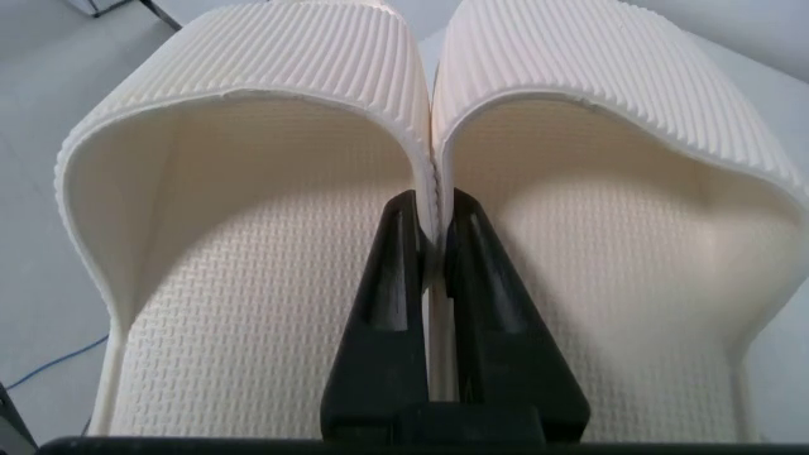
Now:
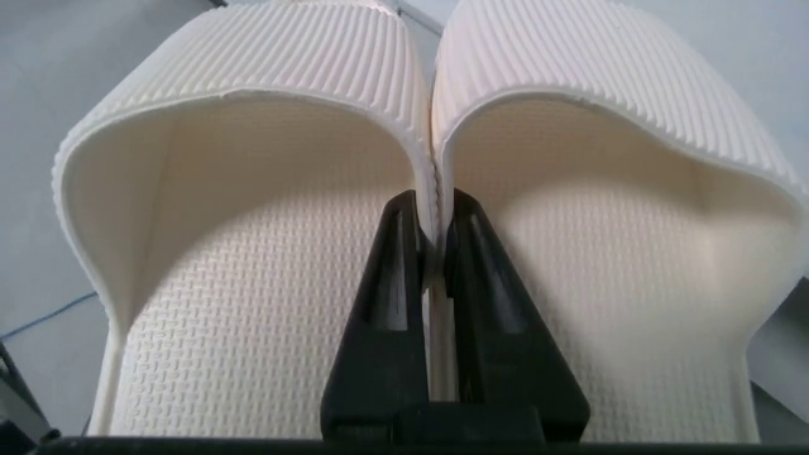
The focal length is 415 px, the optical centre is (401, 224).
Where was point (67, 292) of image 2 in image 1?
[35, 349]
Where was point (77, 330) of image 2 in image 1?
[44, 390]
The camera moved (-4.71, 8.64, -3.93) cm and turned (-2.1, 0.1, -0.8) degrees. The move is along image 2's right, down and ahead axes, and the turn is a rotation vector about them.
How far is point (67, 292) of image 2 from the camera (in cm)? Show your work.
Same point in image 1: (35, 349)
Lens distortion: small
Corrected for the turn = (35, 349) rotated by (2.1, -0.1, 0.8) degrees = (36, 328)
Shift in y = 328 - 292 = 36 px
Pixels from centre = 328 - 224 = 104 px
Depth = (focal length * move down - pixels from centre * move ahead) / shift = (415 * 8.64 - 104 * (-3.93)) / 36 = (3585.6 - (-408.72)) / 36 = 3994.32 / 36 = 111.0 cm
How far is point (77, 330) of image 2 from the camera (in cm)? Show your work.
Same point in image 1: (44, 390)
Lens distortion: small
Corrected for the turn = (44, 390) rotated by (2.1, -0.1, 0.8) degrees = (45, 368)
Shift in y = 368 - 330 = 38 px
Pixels from centre = 368 - 224 = 144 px
Depth = (focal length * move down - pixels from centre * move ahead) / shift = (415 * 8.64 - 144 * (-3.93)) / 38 = (3585.6 - (-565.92)) / 38 = 4151.52 / 38 = 109.3 cm
